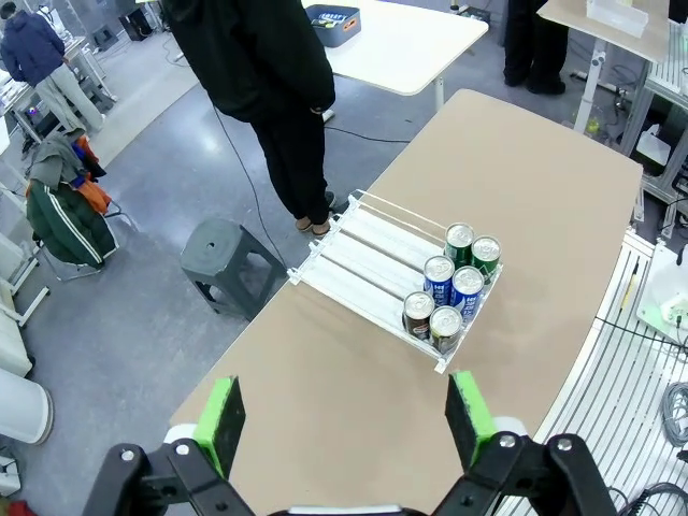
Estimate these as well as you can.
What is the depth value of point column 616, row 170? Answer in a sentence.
The range from the camera to point column 616, row 170 is 82.2 centimeters.

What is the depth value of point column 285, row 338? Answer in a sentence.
The range from the camera to point column 285, row 338 is 77.6 centimeters.

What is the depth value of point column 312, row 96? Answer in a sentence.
The range from the camera to point column 312, row 96 is 117.8 centimeters.

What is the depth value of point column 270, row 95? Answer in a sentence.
The range from the camera to point column 270, row 95 is 114.7 centimeters.

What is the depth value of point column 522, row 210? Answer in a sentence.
The range from the camera to point column 522, row 210 is 81.7 centimeters.

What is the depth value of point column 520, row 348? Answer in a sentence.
The range from the camera to point column 520, row 348 is 67.2 centimeters.

